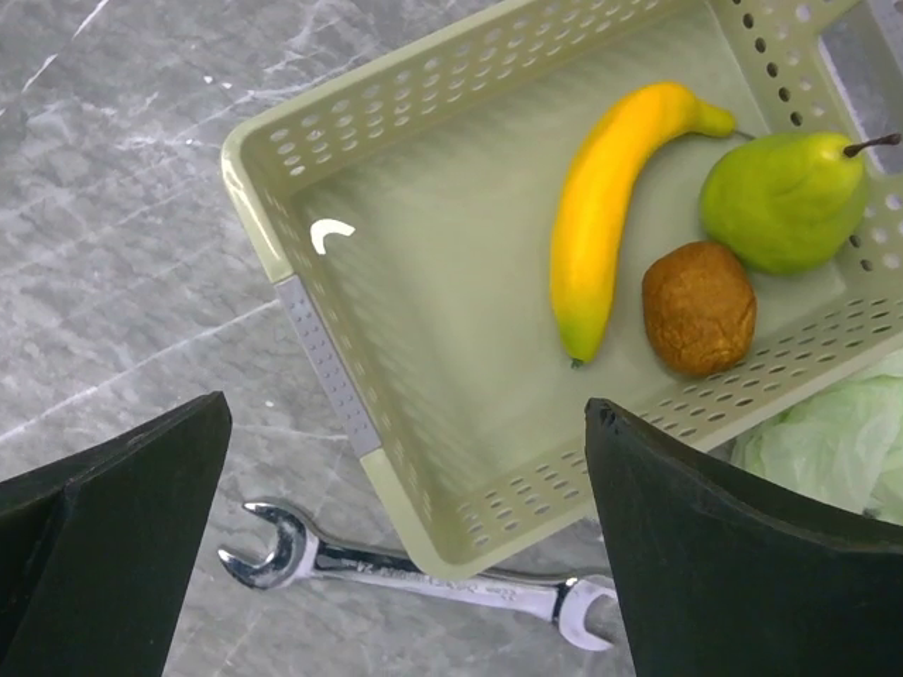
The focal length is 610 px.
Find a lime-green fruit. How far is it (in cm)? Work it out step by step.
Location: (785, 193)
Edges: (800, 133), (800, 271)
Span in the image = 271 - 133 = 138 px
Real span ~ 6.8 cm
Depth = focal length * real span / span in the image = 610 * 6.8 / 138 = 30.1 cm
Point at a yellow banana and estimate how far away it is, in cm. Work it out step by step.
Location: (661, 112)
Edges: (553, 308), (687, 90)
Span in the image = sqrt((687 - 553)**2 + (308 - 90)**2) = 256 px
Real span ~ 13.4 cm
Depth = focal length * real span / span in the image = 610 * 13.4 / 256 = 31.9 cm
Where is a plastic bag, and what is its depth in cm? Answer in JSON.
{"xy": [872, 447], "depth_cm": 26.9}
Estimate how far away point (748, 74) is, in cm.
34.4
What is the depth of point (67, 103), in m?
0.327
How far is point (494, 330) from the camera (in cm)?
33.7
